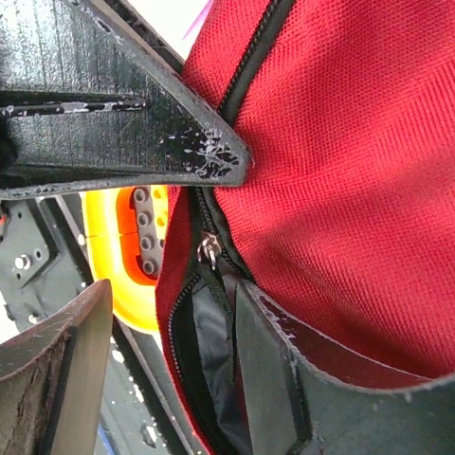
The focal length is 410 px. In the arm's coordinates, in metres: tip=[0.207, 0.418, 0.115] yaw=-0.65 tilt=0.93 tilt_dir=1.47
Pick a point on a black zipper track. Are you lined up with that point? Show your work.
Black zipper track: pixel (269, 26)
Where the gripper would land if lowered vertically: (174, 286)
Offset right in the image ≈ 0.039 m
Offset up in the image ≈ 0.079 m
Image right, in the arm's axes = (cos(yaw), sin(yaw)) = (cos(-0.65), sin(-0.65)) = (0.796, -0.605)
Image up, in the arm's axes = (-sin(yaw), cos(yaw)) = (0.605, 0.796)
Move = offset right × image right + offset up × image up = 0.039 × (0.796, -0.605) + 0.079 × (0.605, 0.796) = (0.079, 0.039) m
New position = tip + move = (0.207, 0.418) + (0.079, 0.039) = (0.286, 0.457) m
Distance to move = √(0.079² + 0.039²) = 0.088 m
Lined up (within 0.02 m)? 0.088 ≥ 0.02, so no
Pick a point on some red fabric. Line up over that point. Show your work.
Red fabric: pixel (407, 210)
Where the gripper would land if lowered vertically: (174, 286)
Offset right in the image ≈ 0.072 m
Offset up in the image ≈ 0.031 m
Image right, in the arm's axes = (cos(yaw), sin(yaw)) = (cos(-0.65), sin(-0.65)) = (0.796, -0.605)
Image up, in the arm's axes = (-sin(yaw), cos(yaw)) = (0.605, 0.796)
Move = offset right × image right + offset up × image up = 0.072 × (0.796, -0.605) + 0.031 × (0.605, 0.796) = (0.076, -0.019) m
New position = tip + move = (0.207, 0.418) + (0.076, -0.019) = (0.283, 0.399) m
Distance to move = √(0.076² + (-0.019)²) = 0.078 m
Lined up already (within 0.02 m)? 0.078 ≥ 0.02, so no
